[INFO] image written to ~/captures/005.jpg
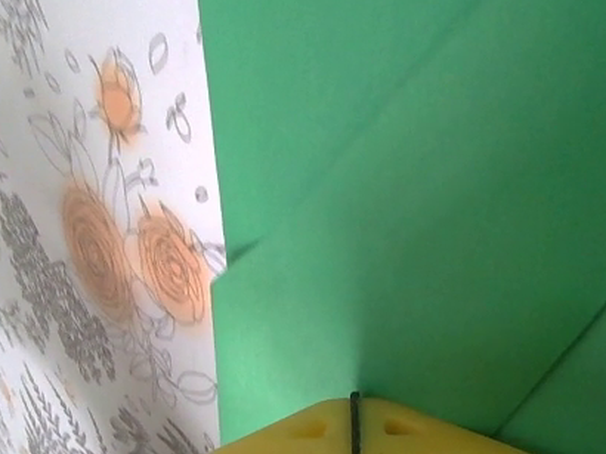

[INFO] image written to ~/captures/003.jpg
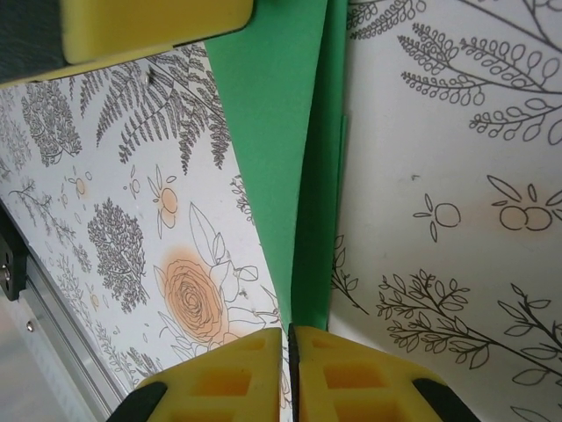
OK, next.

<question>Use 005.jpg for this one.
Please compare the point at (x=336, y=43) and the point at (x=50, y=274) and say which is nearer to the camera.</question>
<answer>point at (x=336, y=43)</answer>
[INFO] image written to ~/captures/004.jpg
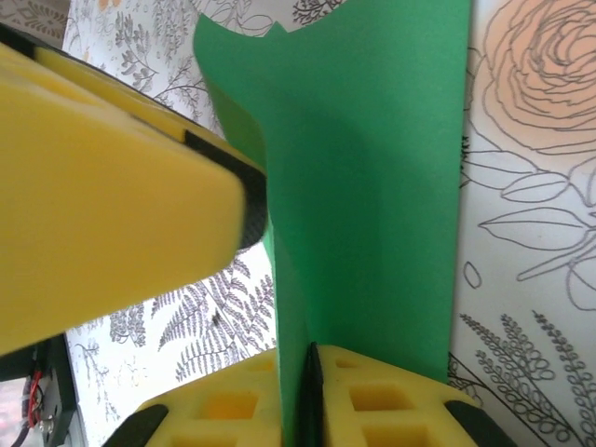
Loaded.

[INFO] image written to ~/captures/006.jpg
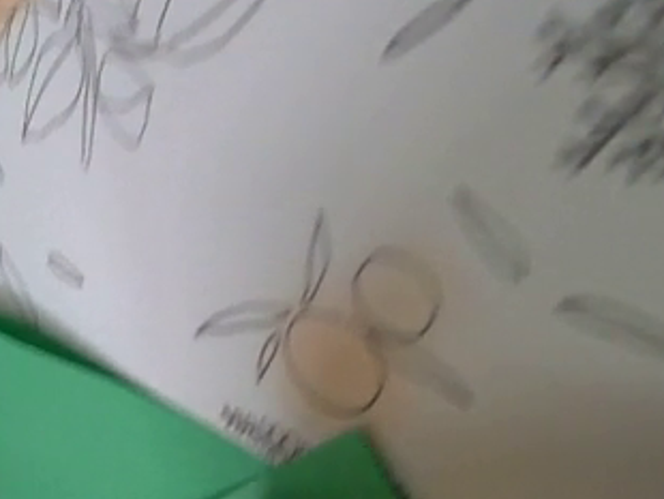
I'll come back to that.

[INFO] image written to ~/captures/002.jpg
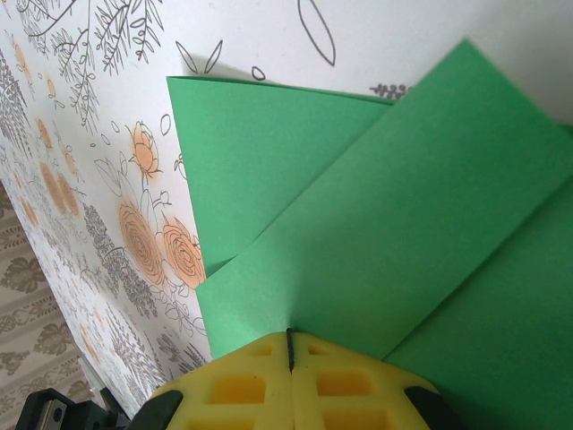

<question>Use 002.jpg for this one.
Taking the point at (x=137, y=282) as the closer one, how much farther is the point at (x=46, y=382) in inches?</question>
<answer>18.7</answer>
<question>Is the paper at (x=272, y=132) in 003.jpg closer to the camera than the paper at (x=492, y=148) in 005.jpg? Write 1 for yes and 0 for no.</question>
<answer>0</answer>
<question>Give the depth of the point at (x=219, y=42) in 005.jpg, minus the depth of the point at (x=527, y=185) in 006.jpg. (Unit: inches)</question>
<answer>1.2</answer>
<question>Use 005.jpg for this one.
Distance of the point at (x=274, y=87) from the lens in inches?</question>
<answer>3.4</answer>
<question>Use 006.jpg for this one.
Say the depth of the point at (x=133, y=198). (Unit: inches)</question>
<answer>3.6</answer>
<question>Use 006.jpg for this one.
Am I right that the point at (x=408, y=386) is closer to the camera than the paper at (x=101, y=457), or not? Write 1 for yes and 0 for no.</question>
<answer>1</answer>
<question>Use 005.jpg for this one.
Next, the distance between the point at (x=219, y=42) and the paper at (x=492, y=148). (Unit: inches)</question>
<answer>2.0</answer>
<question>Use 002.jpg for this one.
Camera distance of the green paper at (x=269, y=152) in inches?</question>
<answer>2.8</answer>
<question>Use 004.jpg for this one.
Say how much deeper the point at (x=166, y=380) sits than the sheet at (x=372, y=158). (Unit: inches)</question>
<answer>3.2</answer>
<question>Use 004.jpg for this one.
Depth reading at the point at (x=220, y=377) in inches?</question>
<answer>2.9</answer>
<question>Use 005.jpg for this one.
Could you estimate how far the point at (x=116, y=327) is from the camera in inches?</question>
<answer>6.7</answer>
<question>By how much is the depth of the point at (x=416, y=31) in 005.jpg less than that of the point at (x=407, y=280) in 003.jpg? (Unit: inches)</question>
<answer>0.9</answer>
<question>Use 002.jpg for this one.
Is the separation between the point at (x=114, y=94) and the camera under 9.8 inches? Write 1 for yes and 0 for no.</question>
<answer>1</answer>
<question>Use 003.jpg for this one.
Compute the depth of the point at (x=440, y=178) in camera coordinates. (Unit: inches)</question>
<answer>3.1</answer>
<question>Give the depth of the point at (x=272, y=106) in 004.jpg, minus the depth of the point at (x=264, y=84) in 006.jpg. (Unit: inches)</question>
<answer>1.9</answer>
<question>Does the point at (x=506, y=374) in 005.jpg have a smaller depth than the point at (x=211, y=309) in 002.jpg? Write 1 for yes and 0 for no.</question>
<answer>1</answer>
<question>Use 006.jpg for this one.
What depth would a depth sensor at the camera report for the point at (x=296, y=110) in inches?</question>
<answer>2.9</answer>
